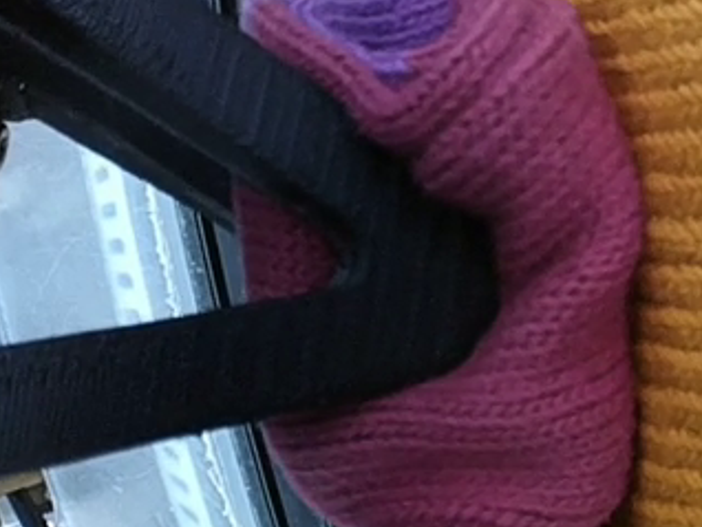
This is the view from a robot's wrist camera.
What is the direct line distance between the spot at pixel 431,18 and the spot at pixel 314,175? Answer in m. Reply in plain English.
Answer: Going straight from the spot at pixel 431,18 to the spot at pixel 314,175 covers 0.017 m.
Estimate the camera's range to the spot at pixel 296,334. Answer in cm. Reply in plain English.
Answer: The camera sees the spot at pixel 296,334 at a depth of 6.3 cm.
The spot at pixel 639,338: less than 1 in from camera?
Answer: No.
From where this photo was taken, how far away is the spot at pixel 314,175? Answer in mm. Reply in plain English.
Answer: The distance from the camera to the spot at pixel 314,175 is 65 mm.
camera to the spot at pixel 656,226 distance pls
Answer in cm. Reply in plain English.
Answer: In camera coordinates, the spot at pixel 656,226 has a depth of 6.2 cm.
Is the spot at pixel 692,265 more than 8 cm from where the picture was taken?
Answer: No.
